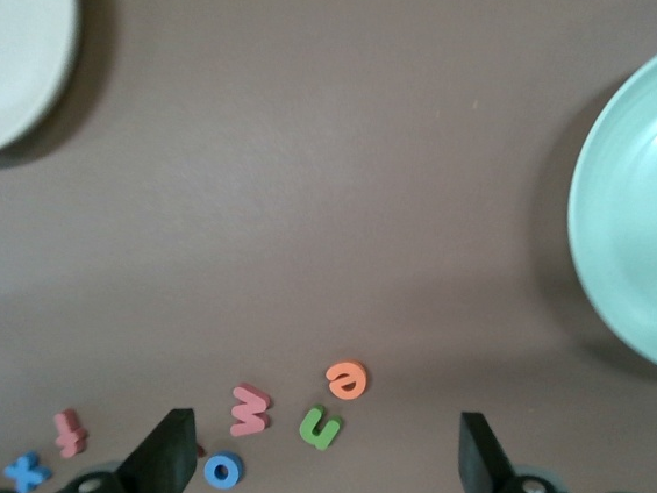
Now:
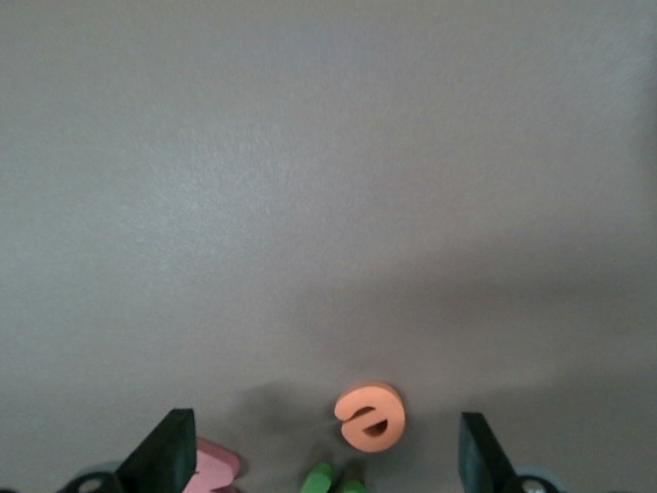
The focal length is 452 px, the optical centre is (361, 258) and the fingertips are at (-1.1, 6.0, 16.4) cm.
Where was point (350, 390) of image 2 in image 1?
[335, 363]
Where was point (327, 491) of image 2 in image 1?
[319, 419]
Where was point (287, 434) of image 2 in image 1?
[297, 385]
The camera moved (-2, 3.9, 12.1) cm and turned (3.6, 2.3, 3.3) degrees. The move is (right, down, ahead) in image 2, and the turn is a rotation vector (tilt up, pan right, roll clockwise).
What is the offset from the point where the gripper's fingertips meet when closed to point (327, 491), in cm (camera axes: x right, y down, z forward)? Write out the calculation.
In image 1: (319, 419)
Lens distortion: small
Corrected for the turn = (319, 419) rotated by (-3.6, -2.3, -3.3) degrees = (310, 455)
Shift in y = 455 − 491 = -36 px
Pixels from centre = 455 − 258 = 197 px
Depth = (focal length × move down − pixels from centre × move ahead) ÷ shift = (452 × 3.9 − 197 × 12.1) ÷ (-36) = (1762.8 − 2383.7) ÷ (-36) = -620.9 ÷ (-36) = 17.2 cm
Right of the camera = (x − centre x) × depth ÷ focal length = (327 − 361) × 17.2 ÷ 452 = -1.3 cm
Down from the camera = (y − centre y) × depth ÷ focal length = (491 − 258) × 17.2 ÷ 452 = 8.9 cm
Offset = (right, down, depth) − fingertips = (-1.3, 8.9, 17.2) − (-1.1, 6.0, 16.4) = (-0.2, 2.9, 0.8) cm
Is that point where the fingertips would close? no
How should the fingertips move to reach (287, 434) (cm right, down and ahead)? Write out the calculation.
In image 1: (297, 385)
Lens distortion: small, but the shift is too small to rely on once the turn is undone
Depth by eye ≈ 18.0 cm
Right of the camera = (x − centre x) × depth ÷ focal length = (287 − 361) × 18.0 ÷ 452 = -2.9 cm
Down from the camera = (y − centre y) × depth ÷ focal length = (434 − 258) × 18.0 ÷ 452 = 7.0 cm
Offset = (right, down, depth) − fingertips = (-2.9, 7.0, 18.0) − (-1.1, 6.0, 16.4) = (-1.8, 1.0, 1.6) cm
Is that point where the fingertips would close? no
